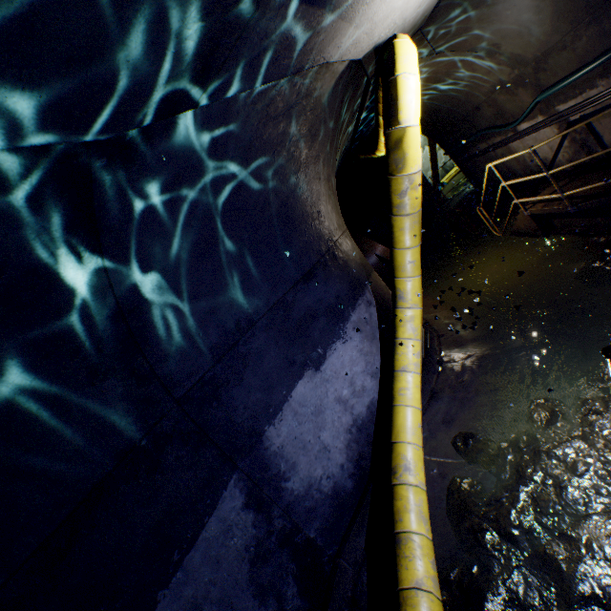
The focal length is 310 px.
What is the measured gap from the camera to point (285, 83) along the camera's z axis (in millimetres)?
2986

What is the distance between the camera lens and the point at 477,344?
17.8ft

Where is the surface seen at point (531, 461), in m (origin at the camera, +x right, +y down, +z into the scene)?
(2.40, 1.66, 3.25)

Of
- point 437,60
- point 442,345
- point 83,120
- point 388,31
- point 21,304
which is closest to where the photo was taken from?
point 83,120

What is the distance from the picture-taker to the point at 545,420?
346cm

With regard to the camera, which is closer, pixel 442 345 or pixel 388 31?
pixel 388 31

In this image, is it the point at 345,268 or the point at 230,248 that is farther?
the point at 345,268

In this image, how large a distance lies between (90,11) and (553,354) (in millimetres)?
5755

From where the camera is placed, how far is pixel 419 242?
14.1 ft

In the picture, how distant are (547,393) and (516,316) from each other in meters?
1.99

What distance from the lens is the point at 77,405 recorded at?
2.30 metres

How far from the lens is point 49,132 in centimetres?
147

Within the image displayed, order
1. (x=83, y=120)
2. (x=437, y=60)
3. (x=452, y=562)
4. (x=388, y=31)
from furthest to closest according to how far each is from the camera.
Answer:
(x=437, y=60) → (x=388, y=31) → (x=452, y=562) → (x=83, y=120)

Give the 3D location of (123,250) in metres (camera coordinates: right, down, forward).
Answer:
(-1.45, -0.44, 2.43)

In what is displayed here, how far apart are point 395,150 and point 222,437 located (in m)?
3.77

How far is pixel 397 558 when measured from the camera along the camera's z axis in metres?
2.99

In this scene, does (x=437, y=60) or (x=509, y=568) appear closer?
(x=509, y=568)

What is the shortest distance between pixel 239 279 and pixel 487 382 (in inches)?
155

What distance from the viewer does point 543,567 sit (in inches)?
101

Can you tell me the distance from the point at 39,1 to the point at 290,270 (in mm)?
3217

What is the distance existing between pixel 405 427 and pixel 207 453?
239 cm

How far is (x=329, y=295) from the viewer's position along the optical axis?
4.49 metres

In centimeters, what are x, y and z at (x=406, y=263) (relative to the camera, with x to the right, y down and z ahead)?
(141, -60, 429)
